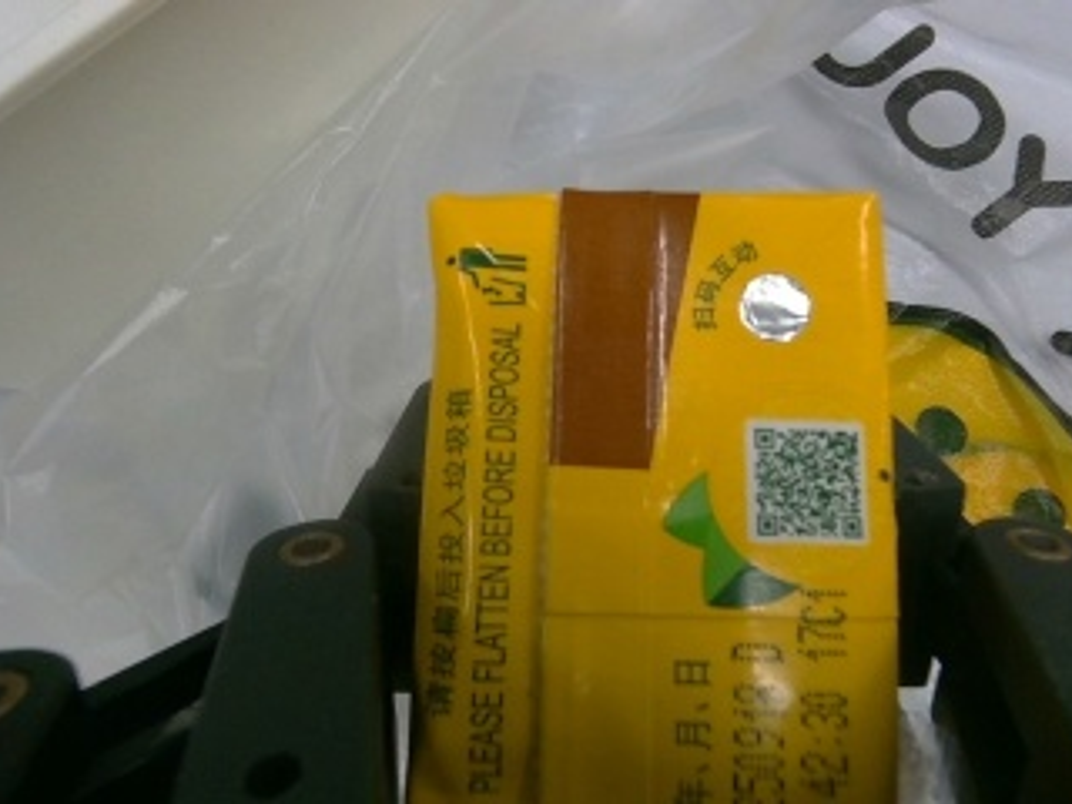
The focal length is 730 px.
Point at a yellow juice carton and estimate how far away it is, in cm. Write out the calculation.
Position in the image: (658, 611)
Opposite edges: (423, 497), (889, 497)
Apparent size = 889 - 423 = 466 px
Actual size ≈ 4.6 cm
Depth = focal length * actual size / apparent size = 730 * 4.6 / 466 = 7.2 cm
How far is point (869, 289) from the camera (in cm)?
7.5
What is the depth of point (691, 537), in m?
0.071
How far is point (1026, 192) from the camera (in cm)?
17.0
